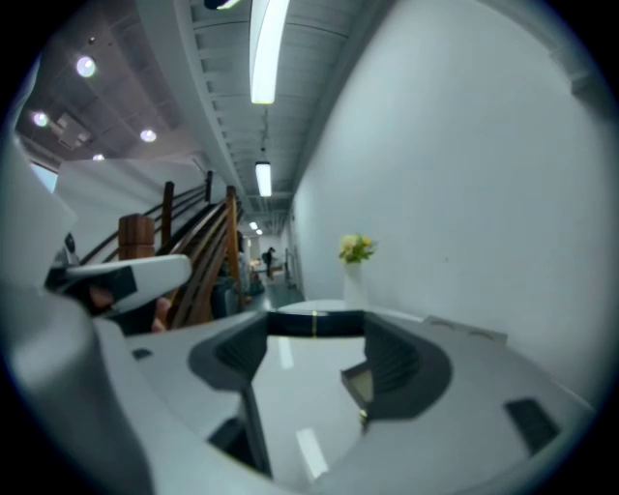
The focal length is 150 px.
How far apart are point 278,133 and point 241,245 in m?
2.946

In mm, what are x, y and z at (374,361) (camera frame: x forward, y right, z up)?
(70, 37, -72)

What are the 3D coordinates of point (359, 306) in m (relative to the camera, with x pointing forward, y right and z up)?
(0.525, 0.178, -0.249)

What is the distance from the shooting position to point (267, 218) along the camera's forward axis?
15.714 ft

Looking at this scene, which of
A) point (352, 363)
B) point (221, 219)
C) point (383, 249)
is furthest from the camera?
point (221, 219)

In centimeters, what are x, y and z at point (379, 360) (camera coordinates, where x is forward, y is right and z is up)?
(6.6, 3.8, -6.7)

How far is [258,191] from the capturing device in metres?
3.516

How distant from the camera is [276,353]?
369 mm

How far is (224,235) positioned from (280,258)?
8.800ft

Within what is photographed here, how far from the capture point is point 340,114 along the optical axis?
871 mm

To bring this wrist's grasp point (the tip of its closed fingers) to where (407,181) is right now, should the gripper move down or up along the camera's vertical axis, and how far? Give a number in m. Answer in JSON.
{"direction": "up", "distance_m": 0.296}

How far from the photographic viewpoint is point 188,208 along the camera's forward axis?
10.138 ft

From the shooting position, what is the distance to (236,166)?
7.620 ft

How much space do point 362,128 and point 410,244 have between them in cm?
69.9

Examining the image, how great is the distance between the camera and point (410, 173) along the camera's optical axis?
1.520 ft

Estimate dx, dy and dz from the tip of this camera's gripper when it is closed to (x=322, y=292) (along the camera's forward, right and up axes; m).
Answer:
(1.617, 0.117, -0.551)

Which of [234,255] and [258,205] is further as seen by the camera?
[258,205]

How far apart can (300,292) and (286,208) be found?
2.593m

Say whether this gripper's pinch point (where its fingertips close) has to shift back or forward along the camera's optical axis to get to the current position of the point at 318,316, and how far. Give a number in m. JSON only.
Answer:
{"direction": "back", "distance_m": 0.019}

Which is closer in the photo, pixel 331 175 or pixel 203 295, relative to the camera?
pixel 331 175

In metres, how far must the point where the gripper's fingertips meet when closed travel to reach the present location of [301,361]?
0.351

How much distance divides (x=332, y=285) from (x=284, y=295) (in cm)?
250.1

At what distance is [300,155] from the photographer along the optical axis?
7.423ft

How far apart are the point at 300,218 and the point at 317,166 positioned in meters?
1.276

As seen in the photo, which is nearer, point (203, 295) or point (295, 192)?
point (203, 295)

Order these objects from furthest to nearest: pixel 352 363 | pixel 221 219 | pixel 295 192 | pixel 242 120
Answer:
pixel 295 192 → pixel 221 219 → pixel 242 120 → pixel 352 363

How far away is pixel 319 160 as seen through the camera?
1423mm
